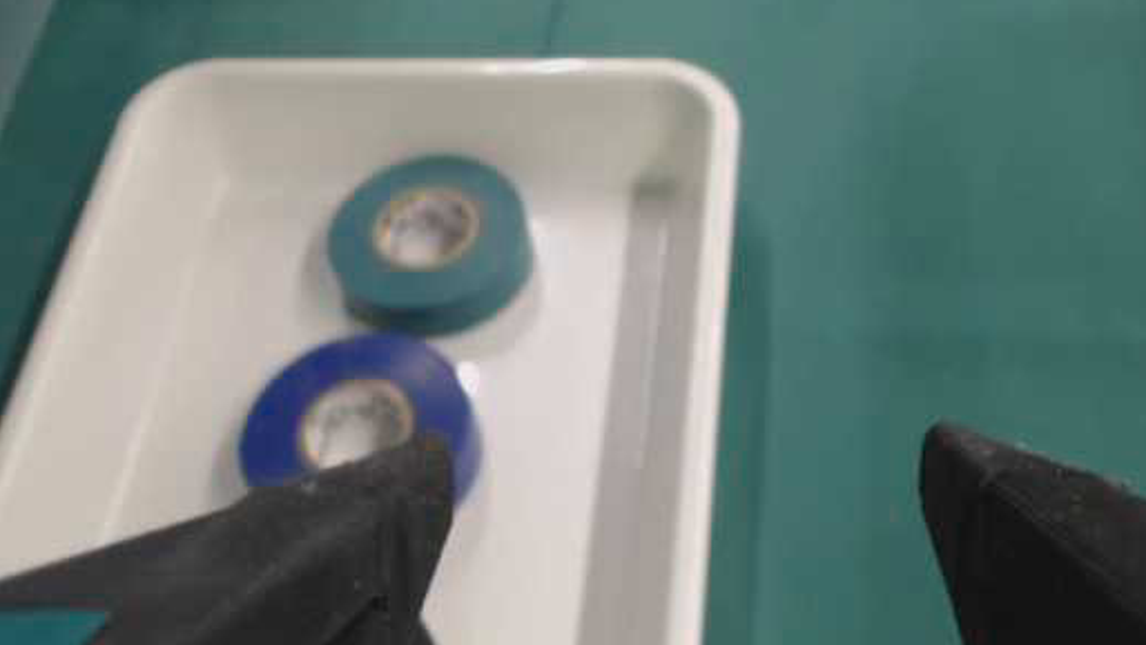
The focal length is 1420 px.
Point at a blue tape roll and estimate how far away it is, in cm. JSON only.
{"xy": [431, 246], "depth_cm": 50.0}
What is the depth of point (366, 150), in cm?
53.4
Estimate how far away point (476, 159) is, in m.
0.532
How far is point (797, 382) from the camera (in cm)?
47.7
